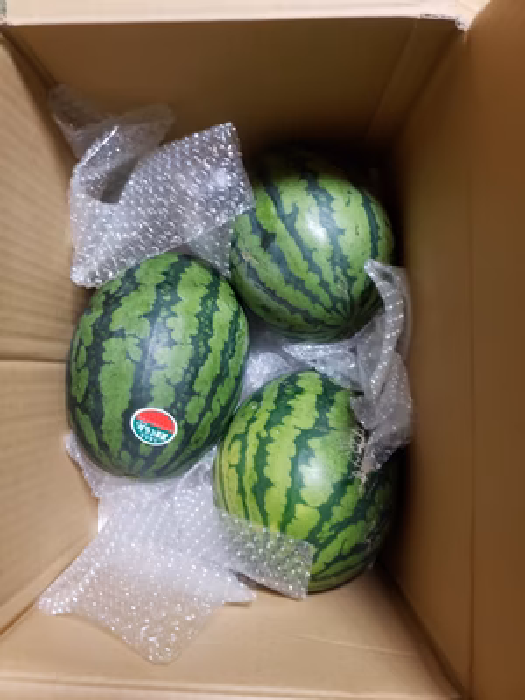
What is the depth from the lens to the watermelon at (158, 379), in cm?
46.2
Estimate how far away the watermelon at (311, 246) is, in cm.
46.2
